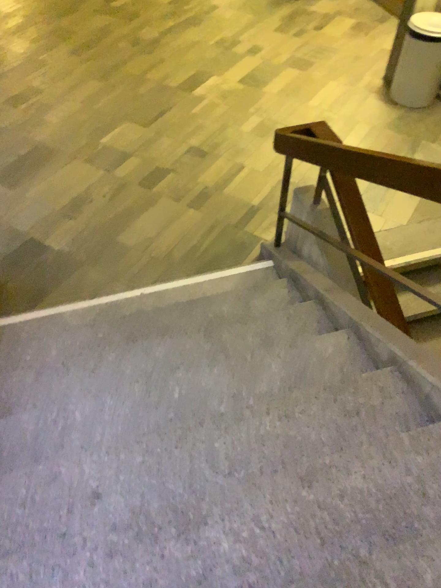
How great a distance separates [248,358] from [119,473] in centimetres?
82

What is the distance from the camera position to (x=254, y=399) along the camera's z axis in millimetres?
2006

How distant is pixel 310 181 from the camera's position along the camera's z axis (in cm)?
368

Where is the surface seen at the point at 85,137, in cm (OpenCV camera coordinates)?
(-124, -138, 449)

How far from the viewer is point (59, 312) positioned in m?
3.03

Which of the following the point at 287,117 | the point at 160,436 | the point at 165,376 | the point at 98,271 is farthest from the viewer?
the point at 287,117

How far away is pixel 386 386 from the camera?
200cm

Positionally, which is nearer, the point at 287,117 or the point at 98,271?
the point at 98,271

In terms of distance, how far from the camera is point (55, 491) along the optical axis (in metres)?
1.70

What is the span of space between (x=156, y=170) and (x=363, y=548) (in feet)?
11.3

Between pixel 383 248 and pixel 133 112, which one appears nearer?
pixel 383 248

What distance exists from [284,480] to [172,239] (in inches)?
91.9

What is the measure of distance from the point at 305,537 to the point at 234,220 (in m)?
2.64

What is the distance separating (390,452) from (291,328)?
932mm

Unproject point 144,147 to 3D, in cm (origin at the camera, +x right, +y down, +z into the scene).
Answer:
(-68, -127, 441)

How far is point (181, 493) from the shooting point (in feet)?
5.35

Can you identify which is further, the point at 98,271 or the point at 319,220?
the point at 98,271

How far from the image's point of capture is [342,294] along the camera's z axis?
2557 mm

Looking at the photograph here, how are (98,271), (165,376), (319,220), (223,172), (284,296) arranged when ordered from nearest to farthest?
(165,376) < (284,296) < (319,220) < (98,271) < (223,172)

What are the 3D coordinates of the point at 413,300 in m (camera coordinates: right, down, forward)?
(0.99, 0.07, 2.49)

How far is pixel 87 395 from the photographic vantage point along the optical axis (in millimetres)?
2166

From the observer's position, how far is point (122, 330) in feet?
8.83

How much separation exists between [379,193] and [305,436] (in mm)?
2581
